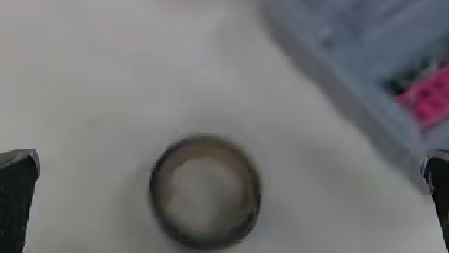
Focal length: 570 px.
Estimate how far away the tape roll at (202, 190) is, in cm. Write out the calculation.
Physical size ≈ 4.5 cm
Opposite edges: (164, 152), (246, 234)
Apparent size = √((246 − 164)² + (234 − 152)²) = 116 px
Depth = focal length × physical size ÷ apparent size = 570 × 4.5 ÷ 116 = 22.1 cm
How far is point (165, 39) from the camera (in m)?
0.261
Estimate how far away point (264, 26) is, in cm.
26.1
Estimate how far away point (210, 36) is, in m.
0.260
